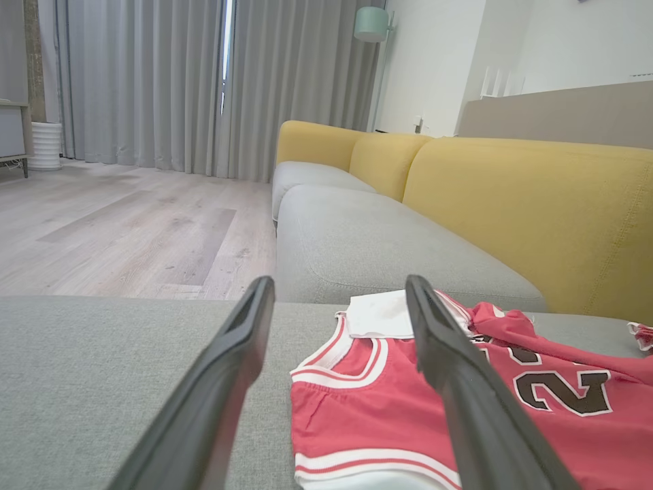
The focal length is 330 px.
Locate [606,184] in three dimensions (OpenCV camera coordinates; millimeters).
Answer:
(586, -129, 666)

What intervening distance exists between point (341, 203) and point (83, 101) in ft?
10.755

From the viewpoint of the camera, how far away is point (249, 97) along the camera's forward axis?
10.983 ft

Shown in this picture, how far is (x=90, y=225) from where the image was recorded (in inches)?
63.96

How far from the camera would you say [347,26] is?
3286 millimetres

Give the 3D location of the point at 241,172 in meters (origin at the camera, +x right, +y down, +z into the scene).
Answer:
(-0.895, -0.760, 3.547)

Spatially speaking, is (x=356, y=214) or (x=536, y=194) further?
(x=356, y=214)

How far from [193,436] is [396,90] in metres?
3.115

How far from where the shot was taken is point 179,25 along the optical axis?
10.118ft

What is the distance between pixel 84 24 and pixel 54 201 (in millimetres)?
2085

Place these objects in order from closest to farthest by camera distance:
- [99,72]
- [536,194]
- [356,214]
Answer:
1. [536,194]
2. [356,214]
3. [99,72]

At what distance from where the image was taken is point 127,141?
3.298 m

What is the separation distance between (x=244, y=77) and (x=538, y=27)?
8.347 ft

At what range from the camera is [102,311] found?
1.181 ft

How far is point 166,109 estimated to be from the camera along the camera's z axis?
10.752 ft

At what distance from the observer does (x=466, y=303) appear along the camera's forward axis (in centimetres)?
65.0

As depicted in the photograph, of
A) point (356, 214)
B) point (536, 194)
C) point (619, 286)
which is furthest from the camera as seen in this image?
point (356, 214)

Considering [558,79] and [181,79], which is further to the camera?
[181,79]

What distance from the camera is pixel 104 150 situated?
3282 mm

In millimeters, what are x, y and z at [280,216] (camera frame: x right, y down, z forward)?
(-187, -118, 1370)

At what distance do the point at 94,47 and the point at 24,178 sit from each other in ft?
4.983

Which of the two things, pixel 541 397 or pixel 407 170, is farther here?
pixel 407 170

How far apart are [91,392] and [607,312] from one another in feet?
2.914
